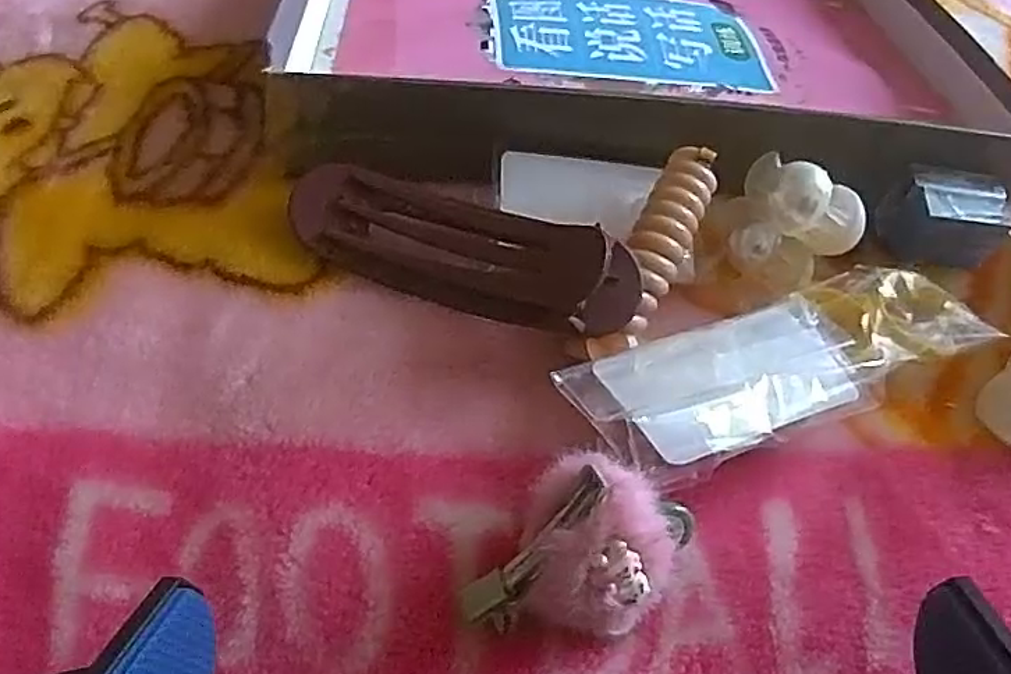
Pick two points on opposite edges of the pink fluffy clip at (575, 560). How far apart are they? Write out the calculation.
Actual size: about 3.4 cm
Endpoints: (525, 526), (650, 612)
Size in pixels = sqrt((650 - 525)^2 + (612 - 526)^2) = 152 px
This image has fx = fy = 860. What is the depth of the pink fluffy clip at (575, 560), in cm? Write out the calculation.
Distance = focal length * actual size / size in pixels = 860 * 3.4 / 152 = 19.2 cm
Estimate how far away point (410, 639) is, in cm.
19.3
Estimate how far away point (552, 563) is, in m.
0.183
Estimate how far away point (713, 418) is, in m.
0.218
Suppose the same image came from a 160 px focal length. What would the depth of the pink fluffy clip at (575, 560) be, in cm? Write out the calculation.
Distance = focal length * actual size / size in pixels = 160 * 3.4 / 152 = 3.6 cm
